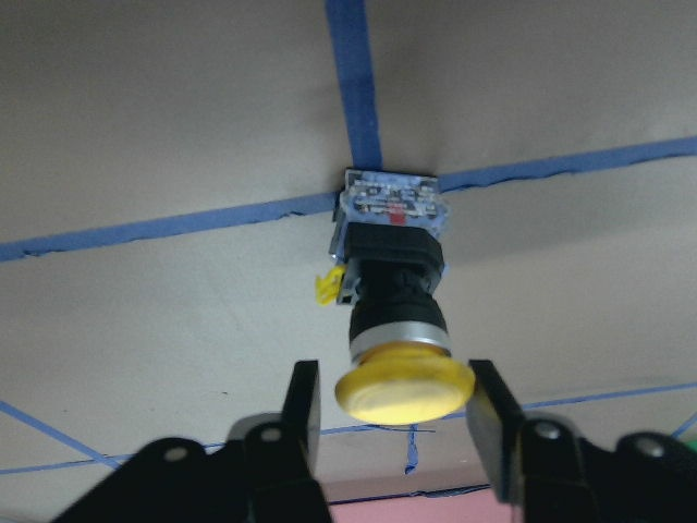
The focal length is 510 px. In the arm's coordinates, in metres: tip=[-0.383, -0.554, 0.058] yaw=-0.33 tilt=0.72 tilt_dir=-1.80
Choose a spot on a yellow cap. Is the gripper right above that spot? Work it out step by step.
Yellow cap: pixel (404, 390)
Spot straight below the gripper: (373, 229)
Offset right in the picture ≈ 0.000 m
Offset up in the picture ≈ 0.025 m (measured in the arm's xy plane; from this camera angle, the point appears below the landing spot)
Picture right, in the arm's axes = (cos(yaw), sin(yaw)) = (cos(-0.33), sin(-0.33)) = (0.946, -0.324)
Picture up, in the arm's axes = (-sin(yaw), cos(yaw)) = (0.324, 0.946)
Move = offset right * picture right + offset up * picture up = 0.000 * (0.946, -0.324) + 0.025 * (0.324, 0.946) = (0.008, 0.024) m
New position = tip + move = (-0.383, -0.554) + (0.008, 0.024) = (-0.375, -0.530) m
Length of the move = sqrt(0.008^2 + 0.024^2) = 0.025 m
Lined up (within 0.02 m)? 0.025 >= 0.02, so no
